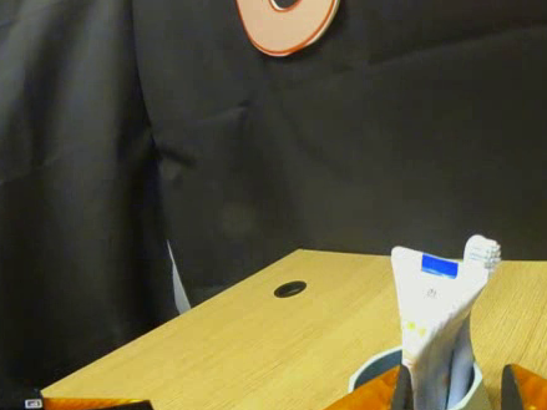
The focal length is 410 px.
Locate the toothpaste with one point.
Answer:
(432,328)

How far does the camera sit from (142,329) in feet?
2.928

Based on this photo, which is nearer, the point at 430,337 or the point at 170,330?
the point at 430,337

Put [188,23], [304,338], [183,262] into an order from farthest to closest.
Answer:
[183,262] > [188,23] > [304,338]

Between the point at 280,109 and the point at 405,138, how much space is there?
231 millimetres

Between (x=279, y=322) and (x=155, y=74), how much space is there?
60.9 cm

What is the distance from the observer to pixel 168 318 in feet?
2.970

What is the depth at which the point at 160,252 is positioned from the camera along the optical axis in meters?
0.865

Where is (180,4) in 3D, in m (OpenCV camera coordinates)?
(-0.232, -0.430, 0.697)

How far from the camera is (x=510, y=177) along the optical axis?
360 mm

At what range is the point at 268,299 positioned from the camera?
53.2 centimetres

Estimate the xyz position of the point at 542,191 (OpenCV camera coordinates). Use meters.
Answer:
(0.268, -0.016, 0.335)

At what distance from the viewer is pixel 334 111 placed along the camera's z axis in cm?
52.8

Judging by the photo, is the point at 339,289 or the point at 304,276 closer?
the point at 339,289

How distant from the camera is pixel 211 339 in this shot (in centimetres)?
47.2

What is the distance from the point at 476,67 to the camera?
0.343 metres

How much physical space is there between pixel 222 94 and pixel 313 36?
237 millimetres

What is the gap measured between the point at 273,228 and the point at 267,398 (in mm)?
408
